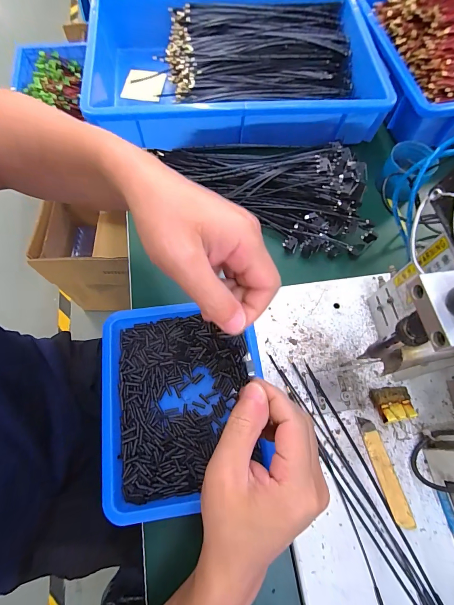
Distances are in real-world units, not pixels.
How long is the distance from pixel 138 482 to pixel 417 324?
0.931 feet

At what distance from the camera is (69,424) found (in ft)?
1.46

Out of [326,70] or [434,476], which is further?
[326,70]

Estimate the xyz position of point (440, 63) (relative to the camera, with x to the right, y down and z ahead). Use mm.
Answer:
(306, -338, 454)

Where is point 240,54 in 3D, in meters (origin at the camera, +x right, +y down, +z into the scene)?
(0.023, -0.405, 0.526)

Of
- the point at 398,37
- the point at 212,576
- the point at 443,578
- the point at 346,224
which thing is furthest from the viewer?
the point at 398,37

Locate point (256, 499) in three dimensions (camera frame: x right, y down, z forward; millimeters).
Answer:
(19, 122, 174)

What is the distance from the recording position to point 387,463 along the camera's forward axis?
0.960 feet

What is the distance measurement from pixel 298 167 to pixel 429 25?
30.2cm

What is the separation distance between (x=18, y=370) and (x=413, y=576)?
1.470 feet

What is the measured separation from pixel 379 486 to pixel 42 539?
407 millimetres

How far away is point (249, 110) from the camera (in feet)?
1.42

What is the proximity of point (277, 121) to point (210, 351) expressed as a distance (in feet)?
1.17

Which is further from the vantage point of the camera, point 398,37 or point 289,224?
point 398,37

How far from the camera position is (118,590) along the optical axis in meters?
0.50

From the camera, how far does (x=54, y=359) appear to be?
487 millimetres

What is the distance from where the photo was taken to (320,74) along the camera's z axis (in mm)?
539

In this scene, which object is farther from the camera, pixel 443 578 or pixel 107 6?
pixel 107 6

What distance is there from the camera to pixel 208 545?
19.1cm

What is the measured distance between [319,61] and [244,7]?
0.531ft

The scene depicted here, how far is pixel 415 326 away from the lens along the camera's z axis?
17.9 centimetres

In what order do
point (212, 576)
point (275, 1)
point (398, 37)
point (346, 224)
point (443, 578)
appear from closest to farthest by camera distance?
point (212, 576) < point (443, 578) < point (346, 224) < point (398, 37) < point (275, 1)

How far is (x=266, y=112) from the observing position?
0.44m
